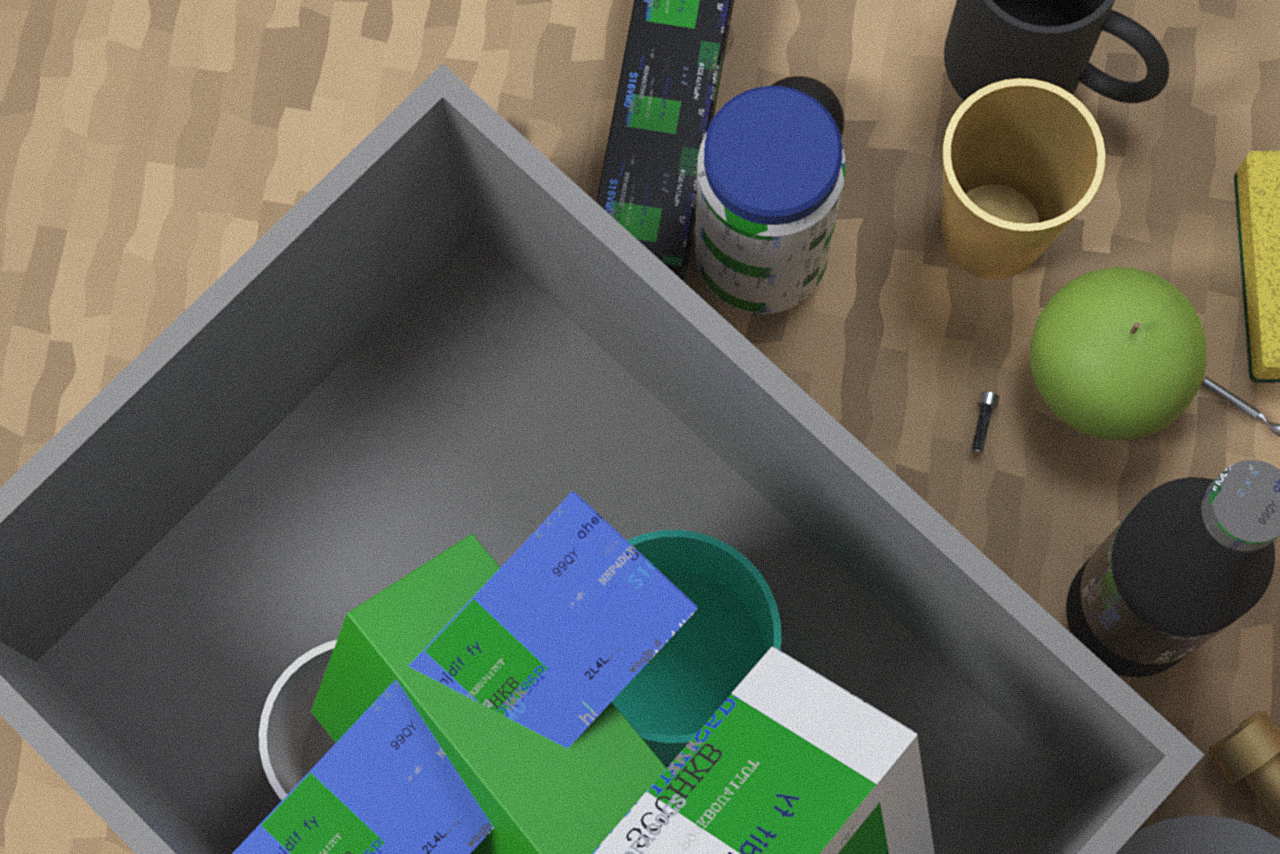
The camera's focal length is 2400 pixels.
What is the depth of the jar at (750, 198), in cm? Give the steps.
Actual span ≈ 5.9 cm
Endpoints: (697, 197), (839, 202)
Span in pixels = sqrt((839 - 697)^2 + (202 - 197)^2) = 142 px
Depth = focal length * actual span / span in pixels = 2400 * 5.9 / 142 = 99.7 cm
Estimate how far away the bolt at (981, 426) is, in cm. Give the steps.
Actual span ≈ 2.9 cm
Endpoints: (975, 453), (990, 392)
Span in pixels = sqrt((990 - 975)^2 + (453 - 392)^2) = 63 px
Depth = focal length * actual span / span in pixels = 2400 * 2.9 / 63 = 110.5 cm
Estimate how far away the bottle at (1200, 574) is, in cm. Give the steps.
Actual span ≈ 5.8 cm
Endpoints: (1131, 511), (1243, 614)
Span in pixels = sqrt((1243 - 1131)^2 + (614 - 511)^2) = 152 px
Depth = focal length * actual span / span in pixels = 2400 * 5.8 / 152 = 91.6 cm
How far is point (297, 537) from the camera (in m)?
1.088
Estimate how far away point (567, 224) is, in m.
0.967
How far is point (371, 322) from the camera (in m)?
1.099
